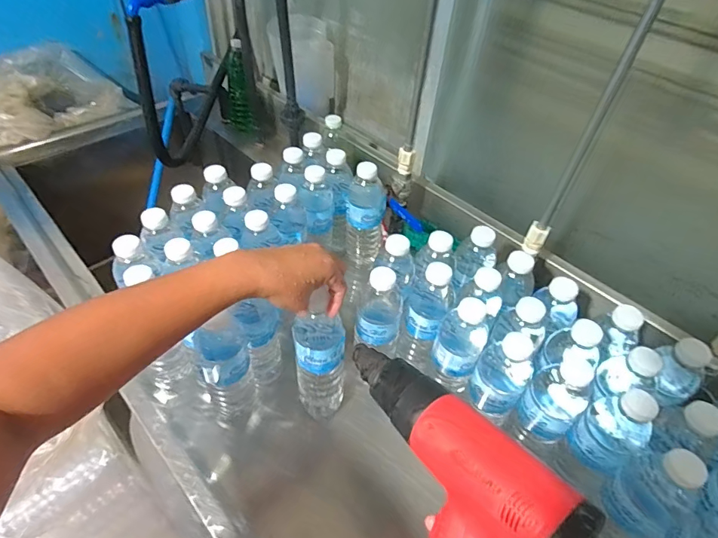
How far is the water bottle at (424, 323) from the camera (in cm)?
59.4
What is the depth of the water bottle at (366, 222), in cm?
74.6
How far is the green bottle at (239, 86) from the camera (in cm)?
105.1
